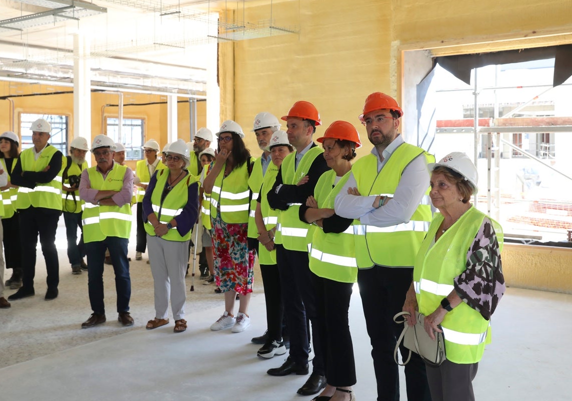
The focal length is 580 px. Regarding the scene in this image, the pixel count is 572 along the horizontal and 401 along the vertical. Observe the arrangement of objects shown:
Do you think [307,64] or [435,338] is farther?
[307,64]

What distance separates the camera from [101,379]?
13.0 ft

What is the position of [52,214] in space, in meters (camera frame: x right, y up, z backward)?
(-2.47, -0.15, -6.11)

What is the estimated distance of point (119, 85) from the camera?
15406 millimetres

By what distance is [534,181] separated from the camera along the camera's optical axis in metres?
15.0

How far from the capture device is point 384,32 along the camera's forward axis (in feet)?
23.1

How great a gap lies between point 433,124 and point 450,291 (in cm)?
557

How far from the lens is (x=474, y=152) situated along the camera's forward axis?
7.84m

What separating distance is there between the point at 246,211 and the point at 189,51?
9.15 metres

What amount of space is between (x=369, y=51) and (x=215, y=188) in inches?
127

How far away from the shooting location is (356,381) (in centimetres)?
355

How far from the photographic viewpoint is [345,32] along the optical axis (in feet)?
24.0

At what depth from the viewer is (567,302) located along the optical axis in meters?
6.14

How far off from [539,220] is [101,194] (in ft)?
29.9

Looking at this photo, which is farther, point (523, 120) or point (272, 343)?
point (523, 120)

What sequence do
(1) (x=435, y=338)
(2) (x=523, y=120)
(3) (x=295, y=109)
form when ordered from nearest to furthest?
1. (1) (x=435, y=338)
2. (3) (x=295, y=109)
3. (2) (x=523, y=120)

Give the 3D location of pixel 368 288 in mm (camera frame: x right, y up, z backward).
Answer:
(437, -467, -3061)

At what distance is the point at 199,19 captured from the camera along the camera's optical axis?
26.2 feet

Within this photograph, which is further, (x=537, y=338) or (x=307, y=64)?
(x=307, y=64)

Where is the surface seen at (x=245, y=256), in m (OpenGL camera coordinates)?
(-0.34, -0.47, -4.93)

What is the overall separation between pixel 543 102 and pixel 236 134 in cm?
1202

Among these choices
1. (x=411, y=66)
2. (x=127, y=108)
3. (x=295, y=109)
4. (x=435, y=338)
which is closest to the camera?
(x=435, y=338)

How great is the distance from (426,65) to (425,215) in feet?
15.1
